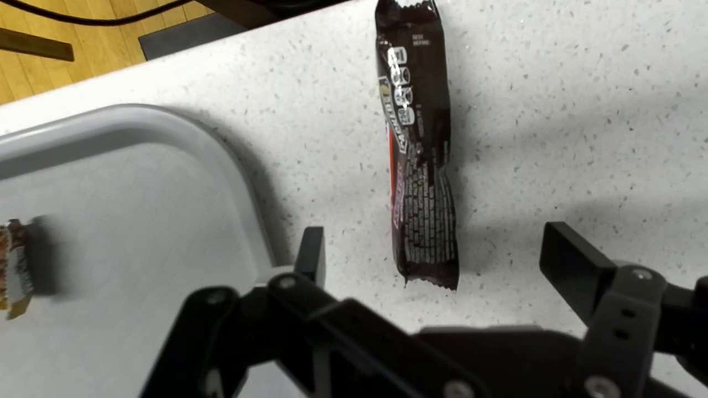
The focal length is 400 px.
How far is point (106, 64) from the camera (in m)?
1.069
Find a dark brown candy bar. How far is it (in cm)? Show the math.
Location: (423, 149)
Opposite edges: (389, 147), (451, 142)
Apparent size = √((451 - 389)² + (147 - 142)²) = 62 px
Physical size ≈ 2.8 cm
Distance from the camera = focal length × physical size / apparent size = 400 × 2.8 / 62 = 18.1 cm
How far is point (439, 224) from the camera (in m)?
0.186
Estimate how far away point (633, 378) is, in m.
0.070
